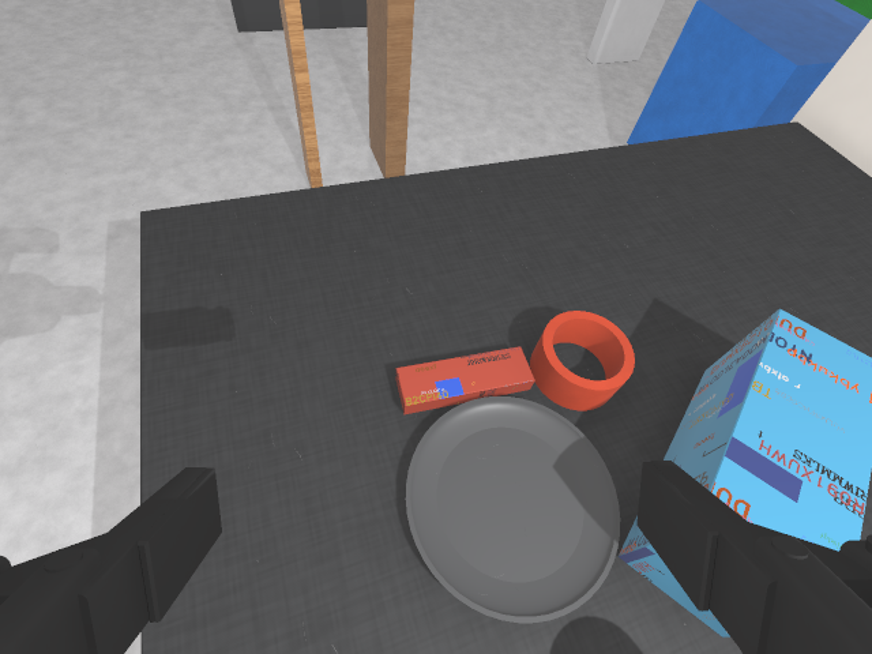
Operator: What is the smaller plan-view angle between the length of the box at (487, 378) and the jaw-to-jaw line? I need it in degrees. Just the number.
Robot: 14
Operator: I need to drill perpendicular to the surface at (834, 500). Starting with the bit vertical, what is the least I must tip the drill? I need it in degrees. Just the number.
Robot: 0
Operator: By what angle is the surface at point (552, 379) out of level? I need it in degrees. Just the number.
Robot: 89
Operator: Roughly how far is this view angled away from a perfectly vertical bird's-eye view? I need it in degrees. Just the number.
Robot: 35
